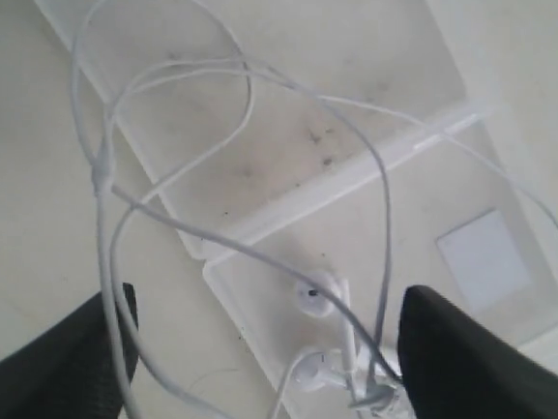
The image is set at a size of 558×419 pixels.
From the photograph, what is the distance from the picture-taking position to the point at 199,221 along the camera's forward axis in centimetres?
16.6

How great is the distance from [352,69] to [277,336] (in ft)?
0.323

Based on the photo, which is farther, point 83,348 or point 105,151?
point 105,151

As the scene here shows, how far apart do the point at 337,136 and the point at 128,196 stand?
75 millimetres

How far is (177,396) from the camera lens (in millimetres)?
178

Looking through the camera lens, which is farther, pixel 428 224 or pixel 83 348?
pixel 428 224

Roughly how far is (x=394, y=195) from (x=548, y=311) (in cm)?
7.5

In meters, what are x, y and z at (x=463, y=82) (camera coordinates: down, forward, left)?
(-0.044, 0.165, -0.064)

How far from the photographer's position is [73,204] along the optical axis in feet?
0.530

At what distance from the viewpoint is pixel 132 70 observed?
155 millimetres

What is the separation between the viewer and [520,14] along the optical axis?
0.163 m

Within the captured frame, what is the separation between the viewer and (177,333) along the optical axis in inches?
6.82

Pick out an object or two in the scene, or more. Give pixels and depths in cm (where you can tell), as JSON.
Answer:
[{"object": "white sticker", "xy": [483, 259], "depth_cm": 17.8}, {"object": "clear case", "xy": [347, 50]}, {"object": "white earphone cable", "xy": [102, 172]}]

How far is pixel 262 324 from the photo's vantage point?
175mm

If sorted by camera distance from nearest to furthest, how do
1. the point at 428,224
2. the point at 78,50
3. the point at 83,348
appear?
the point at 83,348
the point at 78,50
the point at 428,224

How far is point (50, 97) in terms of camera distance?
15.4cm

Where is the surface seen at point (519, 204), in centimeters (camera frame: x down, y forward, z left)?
(-0.2, 17.6, -8.7)

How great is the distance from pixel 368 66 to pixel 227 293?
0.093m
